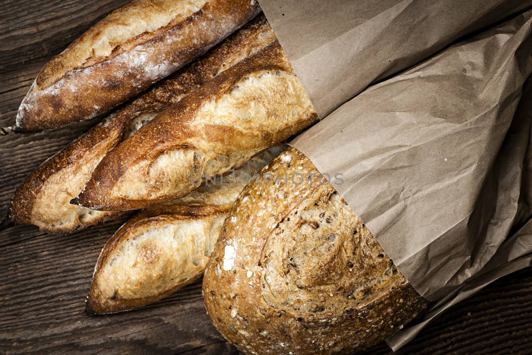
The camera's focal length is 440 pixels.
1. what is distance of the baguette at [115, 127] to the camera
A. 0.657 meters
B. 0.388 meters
B. 0.388 meters
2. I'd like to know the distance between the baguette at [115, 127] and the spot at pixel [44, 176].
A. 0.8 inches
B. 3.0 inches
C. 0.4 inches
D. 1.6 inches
B. 3.0 inches
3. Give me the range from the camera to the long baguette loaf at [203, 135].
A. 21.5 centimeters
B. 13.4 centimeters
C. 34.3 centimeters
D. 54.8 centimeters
C. 34.3 centimeters
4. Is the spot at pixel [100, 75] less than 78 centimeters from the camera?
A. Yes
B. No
A. Yes
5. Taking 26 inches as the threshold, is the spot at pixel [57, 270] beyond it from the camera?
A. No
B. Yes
A. No
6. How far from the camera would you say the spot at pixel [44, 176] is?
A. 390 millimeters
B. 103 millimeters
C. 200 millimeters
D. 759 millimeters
A. 390 millimeters
